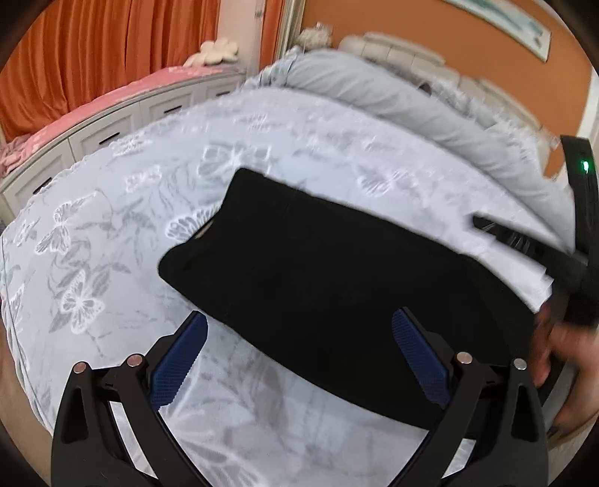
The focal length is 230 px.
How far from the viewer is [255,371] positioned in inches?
6.17

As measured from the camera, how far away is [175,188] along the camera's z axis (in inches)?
11.13

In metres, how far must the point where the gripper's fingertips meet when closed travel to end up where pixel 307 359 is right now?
0.065

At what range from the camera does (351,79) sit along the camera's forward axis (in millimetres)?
710

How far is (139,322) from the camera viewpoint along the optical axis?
16.1cm

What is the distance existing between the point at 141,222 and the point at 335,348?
254 millimetres

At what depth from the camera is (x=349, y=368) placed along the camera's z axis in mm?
160

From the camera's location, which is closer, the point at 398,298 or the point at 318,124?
the point at 398,298

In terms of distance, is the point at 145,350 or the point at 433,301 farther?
the point at 433,301

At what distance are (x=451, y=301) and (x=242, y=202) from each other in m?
0.262

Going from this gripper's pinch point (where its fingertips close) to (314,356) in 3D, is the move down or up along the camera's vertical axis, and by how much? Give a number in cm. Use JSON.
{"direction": "down", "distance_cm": 5.3}

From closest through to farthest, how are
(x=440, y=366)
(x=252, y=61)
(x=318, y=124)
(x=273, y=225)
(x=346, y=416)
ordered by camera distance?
(x=440, y=366), (x=346, y=416), (x=273, y=225), (x=318, y=124), (x=252, y=61)

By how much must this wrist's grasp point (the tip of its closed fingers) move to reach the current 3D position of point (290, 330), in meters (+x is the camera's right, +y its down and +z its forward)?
(-0.006, 0.035, 0.045)

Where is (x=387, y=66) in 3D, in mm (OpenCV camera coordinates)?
(464, -916, 862)

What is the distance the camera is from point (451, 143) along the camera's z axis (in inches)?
24.52

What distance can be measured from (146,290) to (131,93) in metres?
1.436

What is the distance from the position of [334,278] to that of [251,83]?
0.961 metres

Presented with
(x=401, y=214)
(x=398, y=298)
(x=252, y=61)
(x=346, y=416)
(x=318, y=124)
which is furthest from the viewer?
(x=252, y=61)

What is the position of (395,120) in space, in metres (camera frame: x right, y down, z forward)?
(0.350, -0.446, 0.692)

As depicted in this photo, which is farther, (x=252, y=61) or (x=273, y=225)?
(x=252, y=61)

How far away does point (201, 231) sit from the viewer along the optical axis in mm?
232

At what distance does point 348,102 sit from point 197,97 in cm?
114.5

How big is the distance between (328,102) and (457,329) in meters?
0.815

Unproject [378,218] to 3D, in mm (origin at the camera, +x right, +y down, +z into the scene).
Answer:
(100, -31, 275)

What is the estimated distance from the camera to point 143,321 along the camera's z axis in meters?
0.163

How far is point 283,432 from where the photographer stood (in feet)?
0.414

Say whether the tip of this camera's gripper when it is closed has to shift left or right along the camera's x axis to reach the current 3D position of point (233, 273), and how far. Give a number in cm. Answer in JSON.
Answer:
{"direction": "left", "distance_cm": 5.7}
